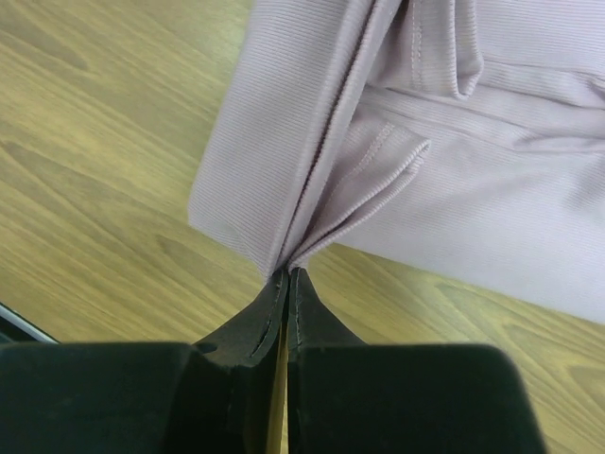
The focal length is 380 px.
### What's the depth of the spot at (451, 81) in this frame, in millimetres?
174 millimetres

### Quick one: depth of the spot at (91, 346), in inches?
1.3 inches

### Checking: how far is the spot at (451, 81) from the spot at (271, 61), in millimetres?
84 millimetres

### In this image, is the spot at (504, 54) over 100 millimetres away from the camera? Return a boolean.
true

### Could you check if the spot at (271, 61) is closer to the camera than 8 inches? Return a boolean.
true

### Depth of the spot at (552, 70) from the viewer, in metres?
0.180 metres

